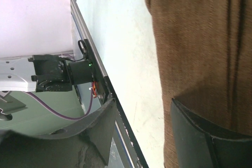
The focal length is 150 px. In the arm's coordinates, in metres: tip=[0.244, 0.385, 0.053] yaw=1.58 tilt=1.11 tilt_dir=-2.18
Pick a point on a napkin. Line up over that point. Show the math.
Napkin: pixel (222, 52)
Spot straight below the gripper: (162, 95)
Error right in the picture: about 0.053 m
Error up in the picture: about 0.052 m
Picture right, in the arm's axes = (cos(yaw), sin(yaw)) = (cos(1.58), sin(1.58)) = (-0.009, 1.000)
Picture up, in the arm's axes = (-sin(yaw), cos(yaw)) = (-1.000, -0.009)
Move = error right * picture right + error up * picture up = 0.053 * (-0.009, 1.000) + 0.052 * (-1.000, -0.009) = (-0.052, 0.053) m
New position = tip + move = (0.244, 0.385) + (-0.052, 0.053) = (0.192, 0.438) m
Length of the move = sqrt((-0.052)^2 + 0.053^2) = 0.074 m
Lined up already (within 0.02 m)? 0.074 >= 0.02, so no
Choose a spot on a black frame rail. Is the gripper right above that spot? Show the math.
Black frame rail: pixel (100, 77)
Spot straight below the gripper: (162, 95)
Error right in the picture: about -0.264 m
Error up in the picture: about -0.050 m (measured parallel to the ground, though from here the point appears above the landing spot)
Picture right, in the arm's axes = (cos(yaw), sin(yaw)) = (cos(1.58), sin(1.58)) = (-0.009, 1.000)
Picture up, in the arm's axes = (-sin(yaw), cos(yaw)) = (-1.000, -0.009)
Move = error right * picture right + error up * picture up = -0.264 * (-0.009, 1.000) + (-0.050) * (-1.000, -0.009) = (0.052, -0.264) m
New position = tip + move = (0.244, 0.385) + (0.052, -0.264) = (0.296, 0.121) m
Length of the move = sqrt(0.052^2 + (-0.264)^2) = 0.269 m
Lined up (within 0.02 m)? 0.269 >= 0.02, so no
